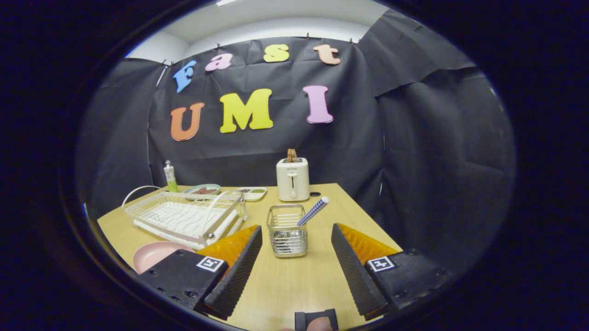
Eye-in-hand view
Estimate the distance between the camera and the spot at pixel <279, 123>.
I'd say 84.5 centimeters.
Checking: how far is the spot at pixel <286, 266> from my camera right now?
That's 21.4 centimeters.
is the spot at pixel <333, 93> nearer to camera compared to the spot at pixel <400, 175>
No
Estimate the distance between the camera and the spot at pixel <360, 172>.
Its depth is about 92.4 centimeters.
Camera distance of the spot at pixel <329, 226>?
That's 35.2 centimeters.
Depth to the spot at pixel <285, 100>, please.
The depth is 82.8 centimeters.
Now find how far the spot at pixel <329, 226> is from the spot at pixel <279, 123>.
Best guess: 71.6 centimeters.
